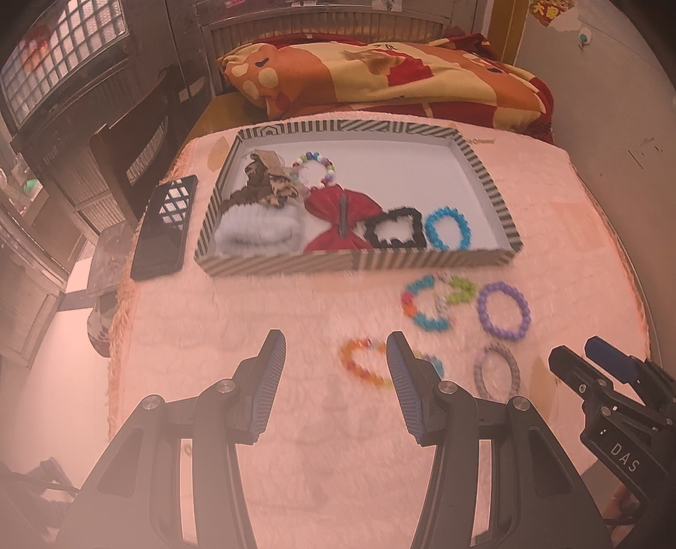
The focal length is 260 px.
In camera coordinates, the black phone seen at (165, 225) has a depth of 26.7 centimeters.
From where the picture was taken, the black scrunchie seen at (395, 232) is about 26.4 centimeters away.
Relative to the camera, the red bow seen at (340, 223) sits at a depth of 24.6 centimeters.
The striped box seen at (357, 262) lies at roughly 22.6 centimeters from the camera.
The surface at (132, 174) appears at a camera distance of 33.2 centimeters.
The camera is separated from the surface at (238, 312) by 22.4 centimeters.
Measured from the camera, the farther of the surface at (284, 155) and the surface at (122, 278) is the surface at (284, 155).
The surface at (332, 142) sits 34.0 centimeters from the camera.
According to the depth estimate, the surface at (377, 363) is 20.3 centimeters from the camera.
